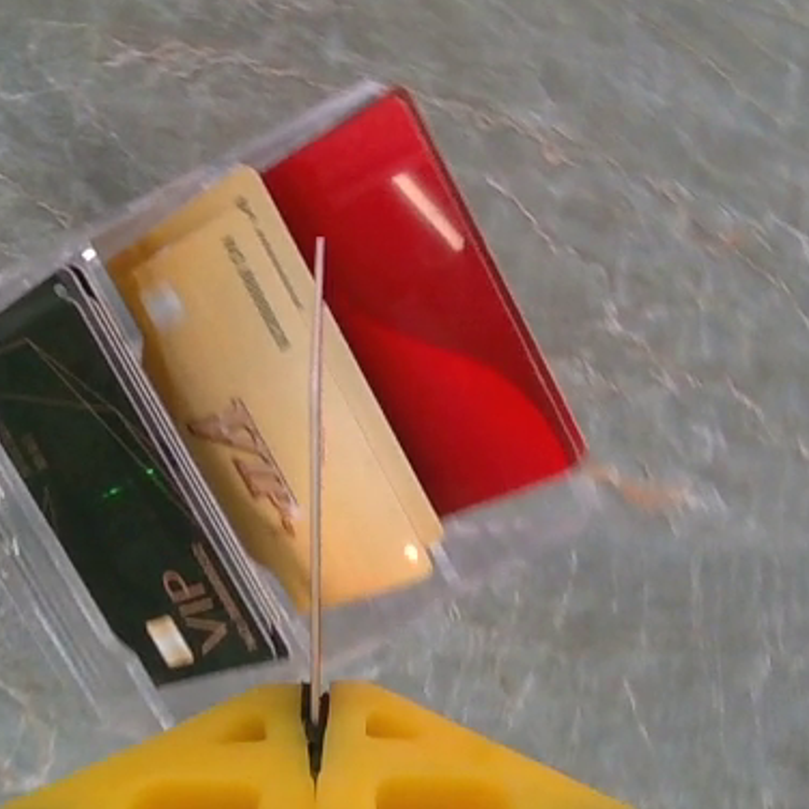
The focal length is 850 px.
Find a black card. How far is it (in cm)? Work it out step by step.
Pixel: (87, 459)
Endpoints: (3, 316), (216, 670)
Size in the image = √((216 - 3)² + (670 - 316)²) = 413 px
Real size ≈ 8.8 cm
Depth = focal length × real size / size in the image = 850 × 8.8 / 413 = 18.1 cm
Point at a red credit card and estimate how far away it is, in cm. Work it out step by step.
Pixel: (422, 304)
Endpoints: (333, 130), (517, 490)
Size in the image = √((517 - 333)² + (490 - 130)²) = 404 px
Real size ≈ 8.3 cm
Depth = focal length × real size / size in the image = 850 × 8.3 / 404 = 17.5 cm
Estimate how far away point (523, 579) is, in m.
0.248
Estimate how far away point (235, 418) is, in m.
0.182
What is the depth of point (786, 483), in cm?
27.6
